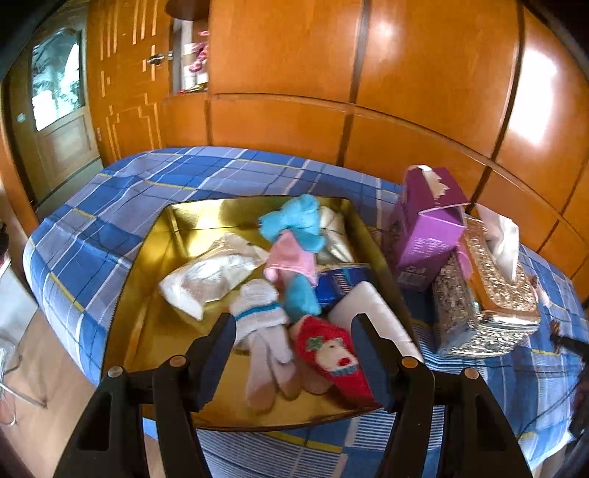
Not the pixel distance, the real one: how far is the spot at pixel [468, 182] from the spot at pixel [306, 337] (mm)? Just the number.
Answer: 564
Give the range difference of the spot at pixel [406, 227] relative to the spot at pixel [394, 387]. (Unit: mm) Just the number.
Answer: 160
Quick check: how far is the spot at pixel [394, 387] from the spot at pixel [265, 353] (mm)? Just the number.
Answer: 128
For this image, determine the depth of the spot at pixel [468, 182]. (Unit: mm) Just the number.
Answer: 428
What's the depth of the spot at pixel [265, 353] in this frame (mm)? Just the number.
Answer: 174
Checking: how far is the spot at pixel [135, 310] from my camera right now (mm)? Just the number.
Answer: 198
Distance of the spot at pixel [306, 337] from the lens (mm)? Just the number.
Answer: 177
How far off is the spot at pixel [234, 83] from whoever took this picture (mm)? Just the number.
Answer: 436
